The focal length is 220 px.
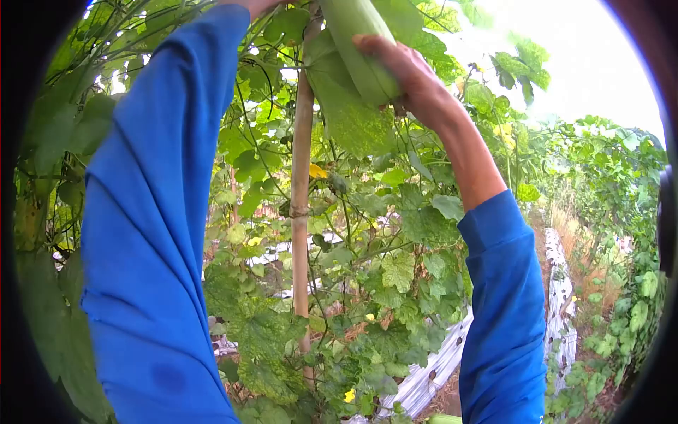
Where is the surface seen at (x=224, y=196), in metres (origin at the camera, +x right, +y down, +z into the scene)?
(-0.869, -0.182, 1.408)

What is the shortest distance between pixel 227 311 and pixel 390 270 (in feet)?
1.29

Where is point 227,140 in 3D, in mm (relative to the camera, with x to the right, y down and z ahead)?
(-255, -178, 402)

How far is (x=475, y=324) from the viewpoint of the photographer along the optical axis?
184 millimetres

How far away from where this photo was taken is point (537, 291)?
13.5 cm

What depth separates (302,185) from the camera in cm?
37.1

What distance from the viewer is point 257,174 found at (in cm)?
45.1

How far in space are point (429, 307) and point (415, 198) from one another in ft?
1.37

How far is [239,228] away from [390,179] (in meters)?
1.15

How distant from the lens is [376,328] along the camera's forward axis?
2.452 ft

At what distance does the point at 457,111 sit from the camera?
0.17m

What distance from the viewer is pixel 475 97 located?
0.40 m

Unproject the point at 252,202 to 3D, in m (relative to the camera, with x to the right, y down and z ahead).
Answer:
(-0.217, -0.046, 0.485)

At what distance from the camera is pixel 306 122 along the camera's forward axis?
1.094 ft

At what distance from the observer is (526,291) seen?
0.454 feet

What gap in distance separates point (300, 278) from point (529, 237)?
1.329 ft

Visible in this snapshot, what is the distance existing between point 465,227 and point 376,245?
581 mm

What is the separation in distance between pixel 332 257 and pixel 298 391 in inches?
14.97
